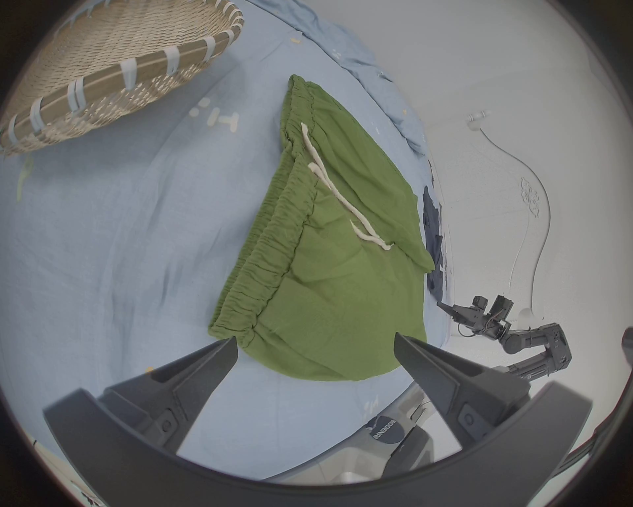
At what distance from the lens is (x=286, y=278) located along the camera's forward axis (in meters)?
0.129

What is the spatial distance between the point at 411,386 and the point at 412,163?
0.798 metres

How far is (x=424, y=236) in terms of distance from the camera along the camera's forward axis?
53.3 cm

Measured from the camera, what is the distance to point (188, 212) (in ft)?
0.361

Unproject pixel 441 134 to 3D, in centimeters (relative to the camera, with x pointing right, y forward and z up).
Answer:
(90.7, 90.3, 86.2)

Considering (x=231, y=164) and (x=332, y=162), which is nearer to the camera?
(x=231, y=164)

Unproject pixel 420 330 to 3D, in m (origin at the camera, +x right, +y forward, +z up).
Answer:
(0.259, 0.366, -0.191)

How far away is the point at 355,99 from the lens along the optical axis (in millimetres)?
350

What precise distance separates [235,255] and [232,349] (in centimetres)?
7.6

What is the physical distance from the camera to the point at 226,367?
0.071 meters

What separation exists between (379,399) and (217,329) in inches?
12.92

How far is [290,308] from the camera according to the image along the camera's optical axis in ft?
0.423

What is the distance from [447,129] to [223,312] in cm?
158.2

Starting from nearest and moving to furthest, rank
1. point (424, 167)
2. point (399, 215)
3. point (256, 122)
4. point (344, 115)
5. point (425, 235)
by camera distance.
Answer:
point (256, 122), point (344, 115), point (399, 215), point (425, 235), point (424, 167)

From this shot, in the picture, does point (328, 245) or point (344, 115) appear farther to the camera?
point (344, 115)

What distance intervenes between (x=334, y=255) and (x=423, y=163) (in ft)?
3.284

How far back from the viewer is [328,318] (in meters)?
0.148

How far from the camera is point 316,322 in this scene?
0.140 m

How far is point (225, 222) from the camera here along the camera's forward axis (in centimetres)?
12.9

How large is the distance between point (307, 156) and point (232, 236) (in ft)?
0.344

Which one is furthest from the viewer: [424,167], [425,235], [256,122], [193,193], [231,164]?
[424,167]

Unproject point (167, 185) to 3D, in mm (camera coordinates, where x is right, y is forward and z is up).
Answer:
(-113, 99, 51)

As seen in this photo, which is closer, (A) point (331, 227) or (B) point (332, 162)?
(A) point (331, 227)
